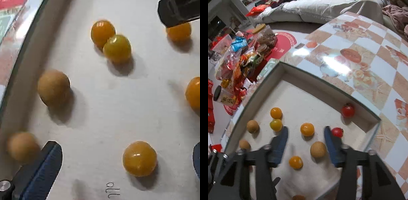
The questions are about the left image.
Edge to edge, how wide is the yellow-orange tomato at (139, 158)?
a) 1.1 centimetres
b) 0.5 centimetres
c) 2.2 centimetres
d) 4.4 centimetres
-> c)
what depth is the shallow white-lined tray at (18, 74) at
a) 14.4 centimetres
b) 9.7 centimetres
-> a)
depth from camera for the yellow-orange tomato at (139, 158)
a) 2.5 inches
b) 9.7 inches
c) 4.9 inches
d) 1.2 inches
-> c)
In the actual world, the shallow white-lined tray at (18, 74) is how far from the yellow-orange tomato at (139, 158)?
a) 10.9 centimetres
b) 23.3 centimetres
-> a)
